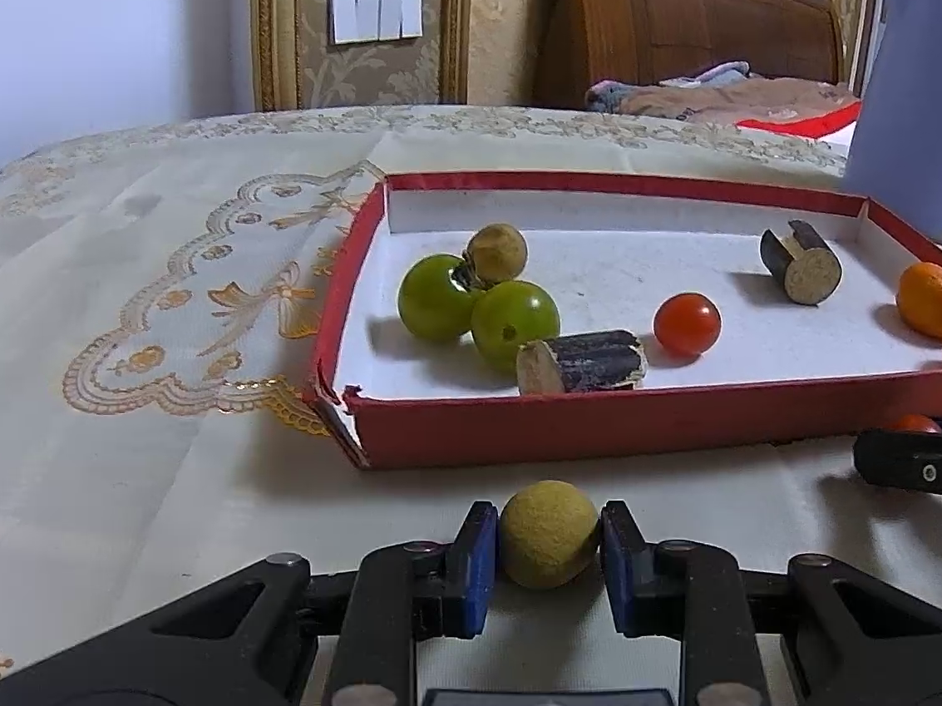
If they were matching objects, which would take up fewer pixels in this wrist-camera shot, the yellowish-brown round fruit at 549,535 or the red tomato at 687,326? -> The red tomato
Does the yellowish-brown round fruit at 549,535 fail to be nearer the camera than the red tomato at 687,326? -> No
Going by the picture, should the red tray at 636,431 be shifted left or right to make it more off-centre? -> Right
Which side of centre, right or left, is the only one the part of the red tray at 636,431 is absent from? -> Left
